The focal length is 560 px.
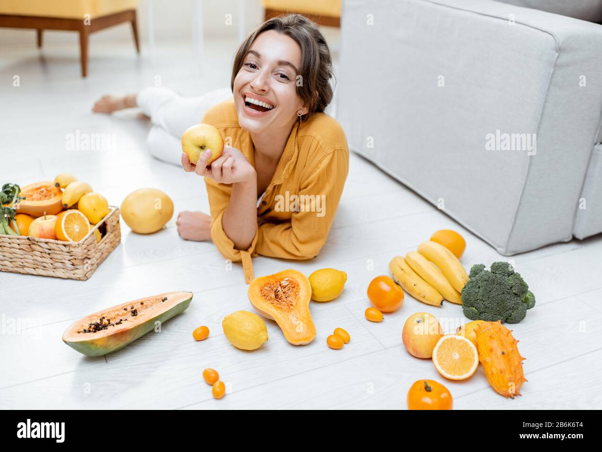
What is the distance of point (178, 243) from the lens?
5.47ft

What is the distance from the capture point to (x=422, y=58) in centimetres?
181

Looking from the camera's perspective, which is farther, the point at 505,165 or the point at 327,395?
the point at 505,165

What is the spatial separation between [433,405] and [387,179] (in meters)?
1.24

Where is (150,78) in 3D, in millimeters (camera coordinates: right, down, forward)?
(-886, -870, 3307)

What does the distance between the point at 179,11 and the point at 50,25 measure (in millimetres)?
1340

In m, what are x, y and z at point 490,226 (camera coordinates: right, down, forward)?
(0.57, 0.00, 1.68)

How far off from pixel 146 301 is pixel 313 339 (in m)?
0.39

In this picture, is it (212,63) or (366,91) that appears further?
(212,63)

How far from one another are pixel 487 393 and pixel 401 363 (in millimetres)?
184

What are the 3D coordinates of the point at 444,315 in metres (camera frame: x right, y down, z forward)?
(0.36, 0.22, 1.39)

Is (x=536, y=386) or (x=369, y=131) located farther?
(x=369, y=131)

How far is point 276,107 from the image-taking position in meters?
1.37

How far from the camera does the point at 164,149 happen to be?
2179mm

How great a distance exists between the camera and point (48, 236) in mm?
1417

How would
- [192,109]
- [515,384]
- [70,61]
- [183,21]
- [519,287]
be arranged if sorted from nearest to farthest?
[515,384] → [519,287] → [192,109] → [70,61] → [183,21]

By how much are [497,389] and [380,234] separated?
0.73 m

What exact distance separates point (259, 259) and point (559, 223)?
89 cm

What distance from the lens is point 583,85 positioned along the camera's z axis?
56.8 inches

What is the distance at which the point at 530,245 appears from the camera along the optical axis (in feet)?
5.44

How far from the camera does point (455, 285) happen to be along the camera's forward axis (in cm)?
143

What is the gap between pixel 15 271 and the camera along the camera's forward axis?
1462 mm

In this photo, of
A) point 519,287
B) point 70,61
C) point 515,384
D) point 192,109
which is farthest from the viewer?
point 70,61
